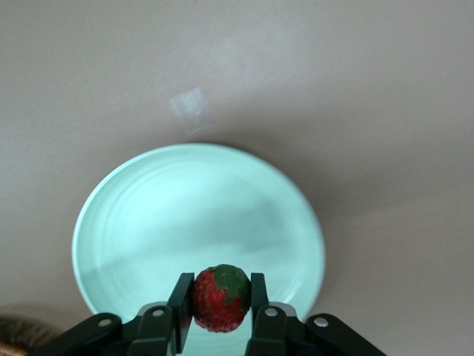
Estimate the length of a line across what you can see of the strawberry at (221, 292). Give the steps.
True span ≈ 3.2 cm
Endpoints: (221, 265), (221, 331)
Span in the image = 331 − 265 = 66 px
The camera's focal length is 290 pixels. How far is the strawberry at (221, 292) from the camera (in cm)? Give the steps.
Depth = focal length × true span ÷ span in the image = 290 × 3.2 ÷ 66 = 14.1 cm
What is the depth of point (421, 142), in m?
0.228
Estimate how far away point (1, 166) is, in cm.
23.3
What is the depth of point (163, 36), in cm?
20.8
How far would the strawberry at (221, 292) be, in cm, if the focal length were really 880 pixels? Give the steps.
Depth = focal length × true span ÷ span in the image = 880 × 3.2 ÷ 66 = 42.7 cm
